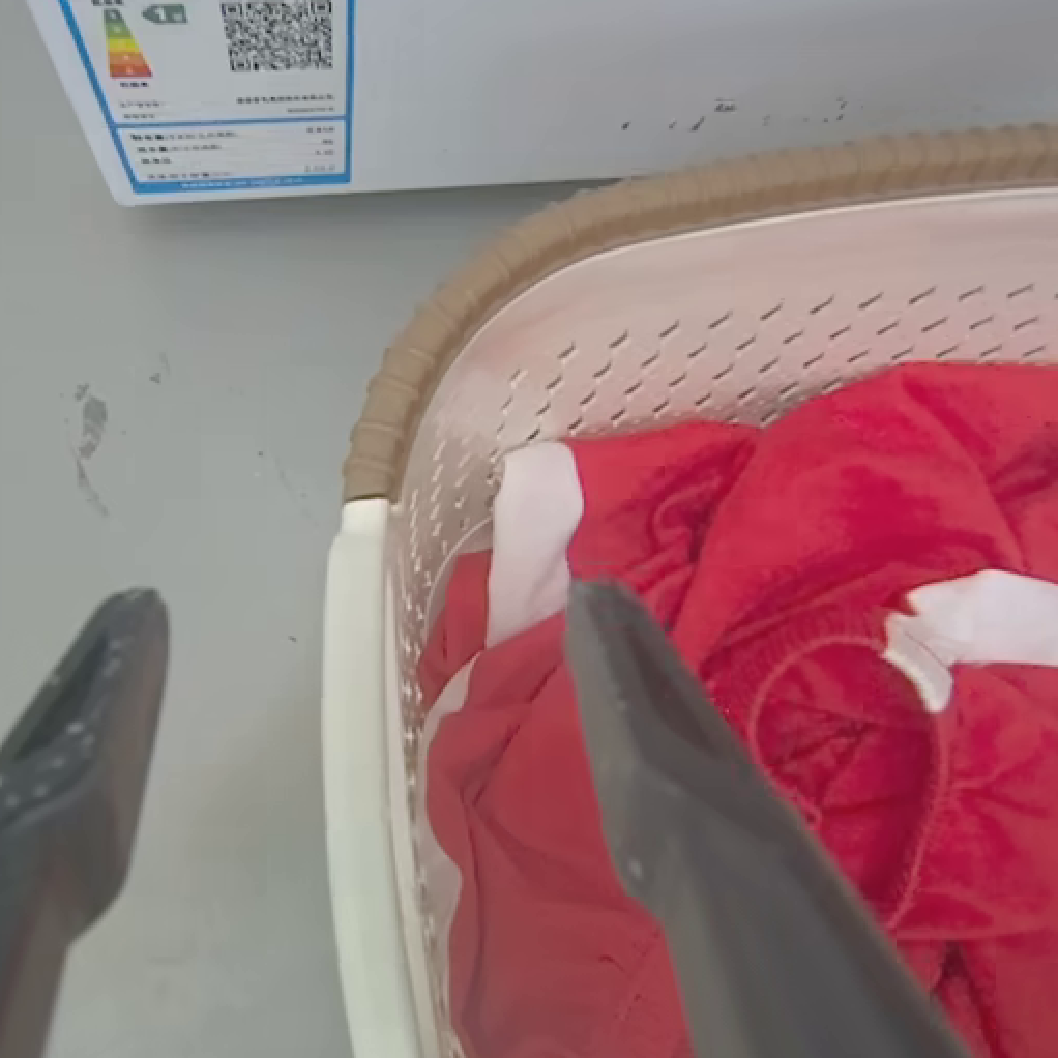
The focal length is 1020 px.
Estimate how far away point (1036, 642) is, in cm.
26.7
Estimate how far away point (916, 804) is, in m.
0.261
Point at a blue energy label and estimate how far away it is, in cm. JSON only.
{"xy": [195, 48], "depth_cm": 26.7}
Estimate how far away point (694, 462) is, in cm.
29.0
